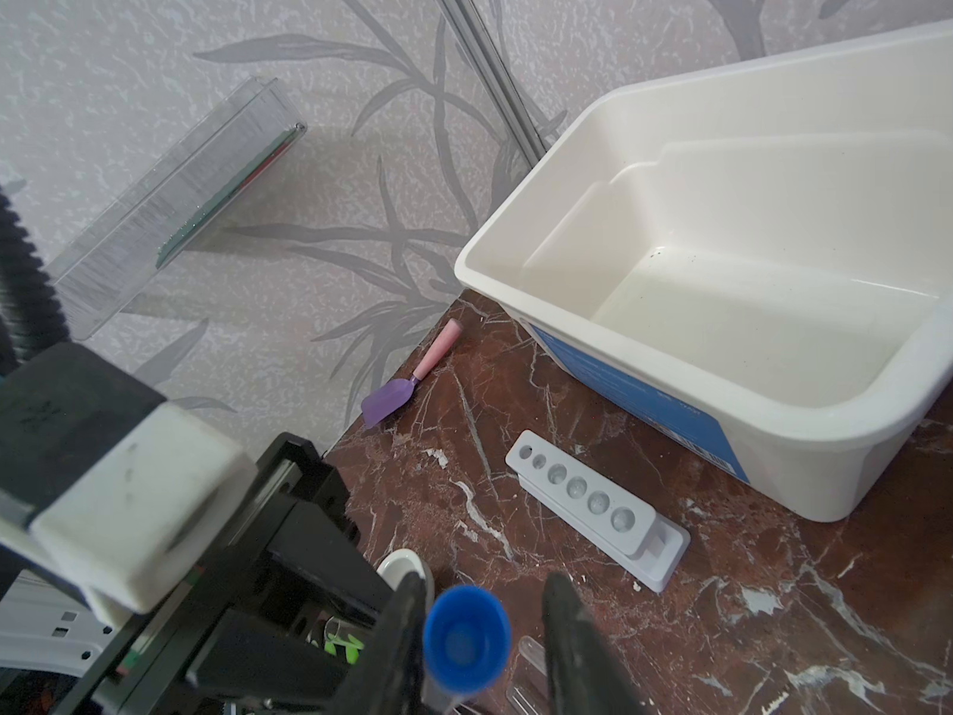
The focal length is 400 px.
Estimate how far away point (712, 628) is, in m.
0.27
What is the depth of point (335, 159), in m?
0.62
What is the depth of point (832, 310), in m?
0.33
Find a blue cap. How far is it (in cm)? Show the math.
Position in the image: (468, 641)
Edge pixels: (422, 650), (511, 638)
Apparent span = sqrt((511 - 422)**2 + (650 - 638)**2) = 90 px
Physical span ~ 1.6 cm
Distance = focal length * physical span / apparent span = 400 * 1.6 / 90 = 7.1 cm
